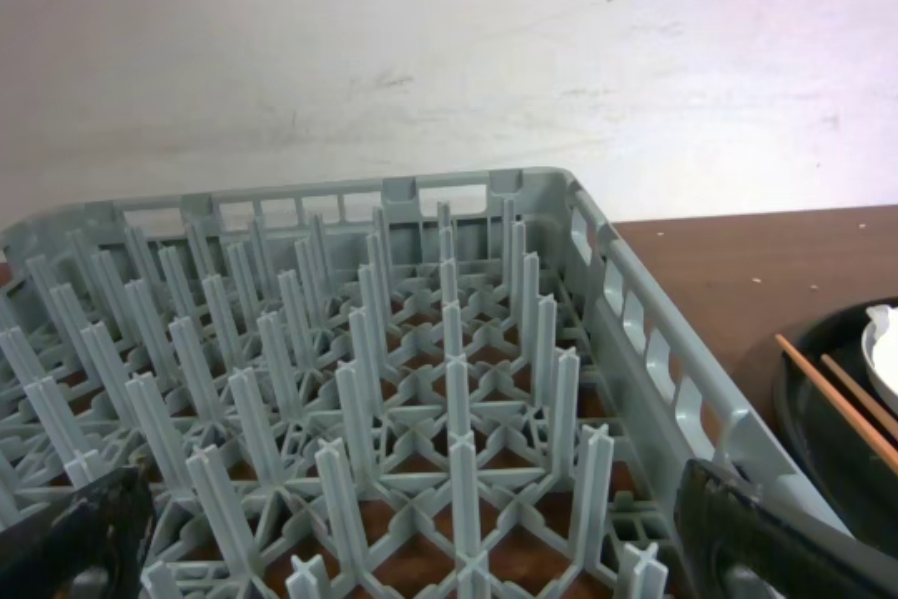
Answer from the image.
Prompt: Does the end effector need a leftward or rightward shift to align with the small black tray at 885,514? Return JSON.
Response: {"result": "right"}

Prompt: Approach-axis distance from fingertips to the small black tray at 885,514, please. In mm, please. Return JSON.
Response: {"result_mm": 121}

